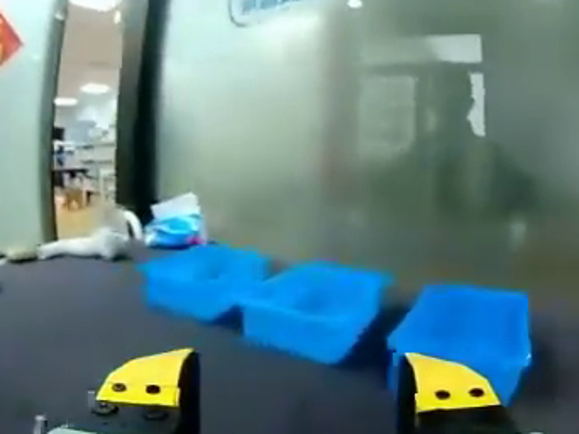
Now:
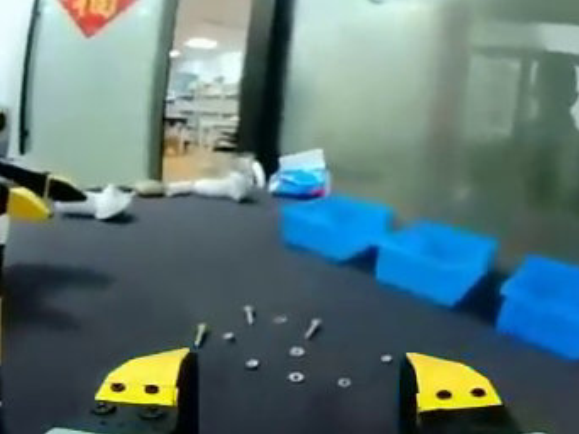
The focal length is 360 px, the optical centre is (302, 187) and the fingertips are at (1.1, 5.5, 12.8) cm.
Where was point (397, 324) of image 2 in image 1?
[274, 389]
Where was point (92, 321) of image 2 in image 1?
out of view
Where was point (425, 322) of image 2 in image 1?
[307, 384]
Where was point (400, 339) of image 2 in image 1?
[281, 406]
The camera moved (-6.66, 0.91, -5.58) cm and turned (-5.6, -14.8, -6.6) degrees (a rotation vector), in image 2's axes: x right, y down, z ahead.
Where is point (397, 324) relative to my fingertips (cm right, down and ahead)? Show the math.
In image 1: (274, 389)
Lens distortion: too large to triangulate
Depth by eye: about 33.2 cm
Right of the camera: about 9.5 cm
Down from the camera: about 13.7 cm
Offset = (right, down, depth) - fingertips = (9.5, 13.7, 33.2) - (1.1, 5.5, 12.8) = (8.4, 8.2, 20.4) cm
Would closing now pinch that exact spot? no
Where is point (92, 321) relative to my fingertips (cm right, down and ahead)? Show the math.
In image 1: out of view, so can't triangulate
Depth by eye: about 26.6 cm
Right of the camera: about -18.8 cm
Down from the camera: about 12.0 cm
Offset = (right, down, depth) - fingertips = (-18.8, 12.0, 26.6) - (1.1, 5.5, 12.8) = (-19.9, 6.5, 13.8) cm
Would closing now pinch that exact spot? no
